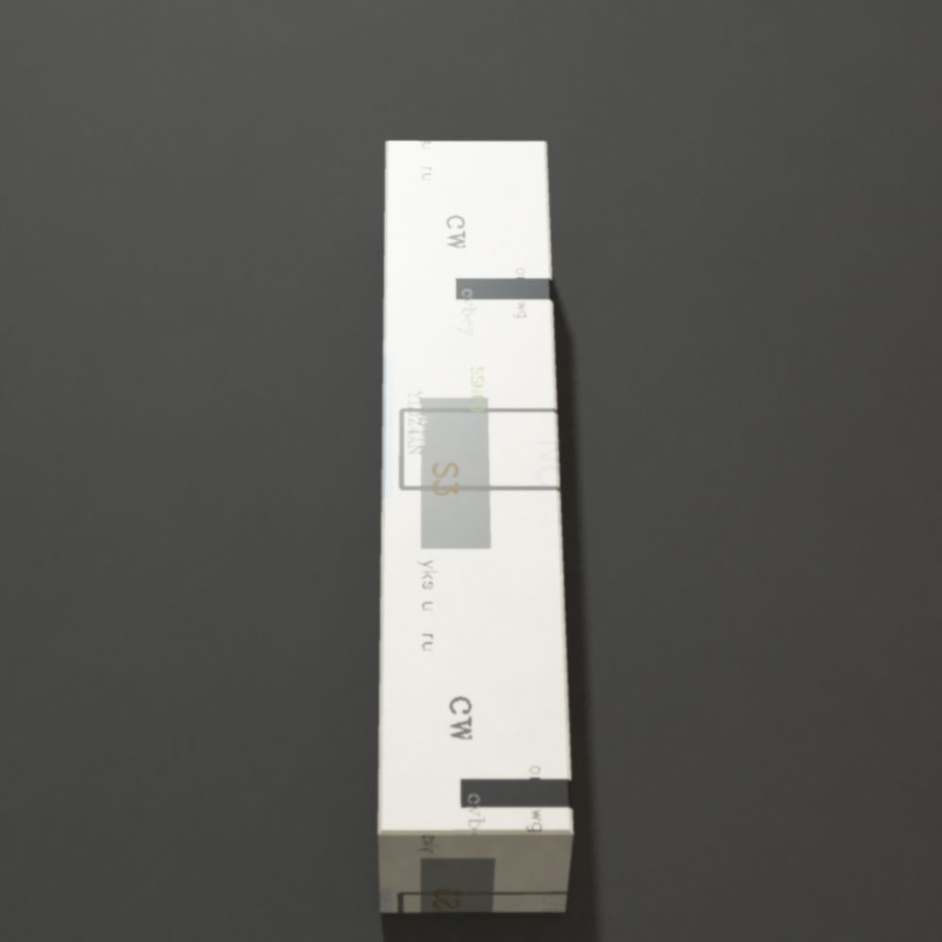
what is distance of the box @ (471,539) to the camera 0.578 meters.
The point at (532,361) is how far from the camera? 0.607 meters.
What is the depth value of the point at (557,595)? 0.569 meters.
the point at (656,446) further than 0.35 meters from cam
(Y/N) Y.
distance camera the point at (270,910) 0.565 meters.
